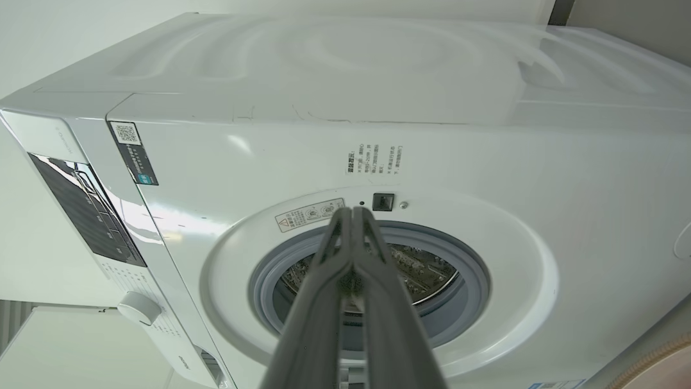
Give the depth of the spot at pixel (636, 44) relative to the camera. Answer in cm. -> 55.0 centimeters.
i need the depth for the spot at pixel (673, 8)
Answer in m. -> 0.474 meters.
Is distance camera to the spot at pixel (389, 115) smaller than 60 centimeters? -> Yes.
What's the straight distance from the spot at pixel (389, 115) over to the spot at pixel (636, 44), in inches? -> 23.8 inches.
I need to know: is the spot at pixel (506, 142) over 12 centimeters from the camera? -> Yes.
